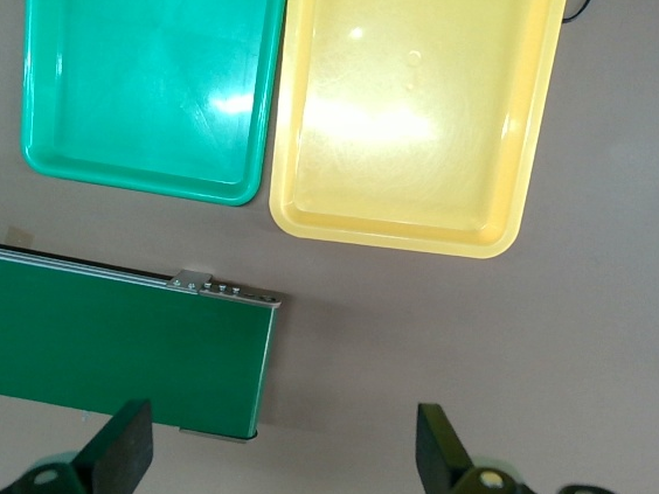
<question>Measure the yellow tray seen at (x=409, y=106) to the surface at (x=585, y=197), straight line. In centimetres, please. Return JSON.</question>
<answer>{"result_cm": 22.0}</answer>
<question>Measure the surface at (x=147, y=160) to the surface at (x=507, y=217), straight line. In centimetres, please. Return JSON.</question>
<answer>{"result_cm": 39.1}</answer>
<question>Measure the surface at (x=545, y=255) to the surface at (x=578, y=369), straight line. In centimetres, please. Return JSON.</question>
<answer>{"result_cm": 14.9}</answer>
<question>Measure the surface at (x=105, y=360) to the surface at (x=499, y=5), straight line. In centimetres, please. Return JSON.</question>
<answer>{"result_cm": 54.3}</answer>
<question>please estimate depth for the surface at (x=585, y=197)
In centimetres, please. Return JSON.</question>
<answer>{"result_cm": 50.1}</answer>
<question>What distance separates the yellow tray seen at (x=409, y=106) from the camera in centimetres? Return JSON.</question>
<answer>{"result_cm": 48.0}</answer>
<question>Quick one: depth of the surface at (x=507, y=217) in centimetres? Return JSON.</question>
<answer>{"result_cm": 47.9}</answer>
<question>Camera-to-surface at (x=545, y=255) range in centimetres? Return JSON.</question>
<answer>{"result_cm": 51.2}</answer>
